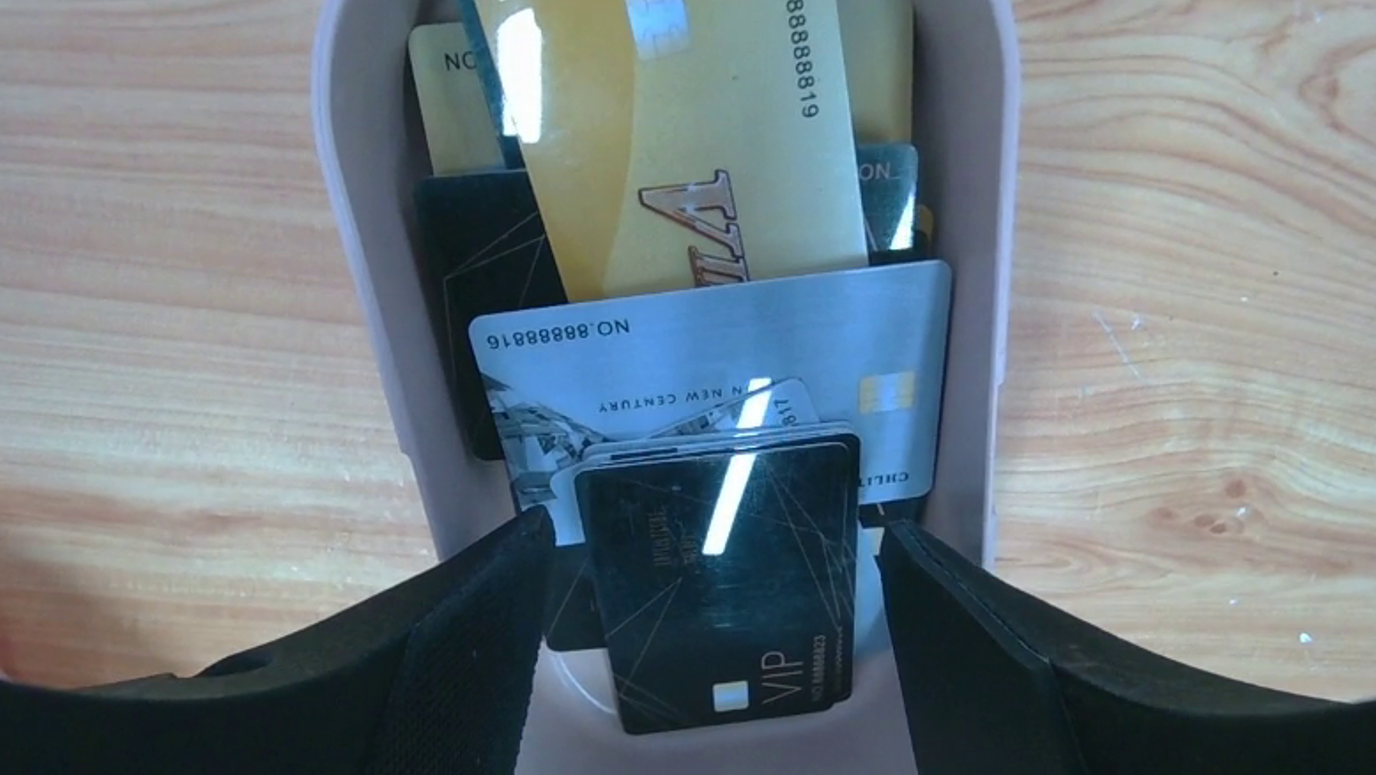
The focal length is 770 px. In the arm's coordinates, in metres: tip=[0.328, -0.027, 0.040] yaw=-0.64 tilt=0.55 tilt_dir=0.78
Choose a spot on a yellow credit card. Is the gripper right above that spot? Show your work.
Yellow credit card: at (678, 121)
Going straight down, the gripper lands at: (715, 510)
Error right in the picture ≈ -0.007 m
Error up in the picture ≈ 0.073 m
Picture right, in the arm's axes = (cos(yaw), sin(yaw)) = (cos(-0.64), sin(-0.64)) = (0.802, -0.597)
Picture up, in the arm's axes = (-sin(yaw), cos(yaw)) = (0.597, 0.802)
Move = error right · picture right + error up · picture up = -0.007 · (0.802, -0.597) + 0.073 · (0.597, 0.802) = (0.038, 0.063) m
New position = tip + move = (0.328, -0.027) + (0.038, 0.063) = (0.366, 0.036) m
Length of the move = √(0.038² + 0.063²) = 0.074 m
Lined up (within 0.02 m)? 0.074 ≥ 0.02, so no
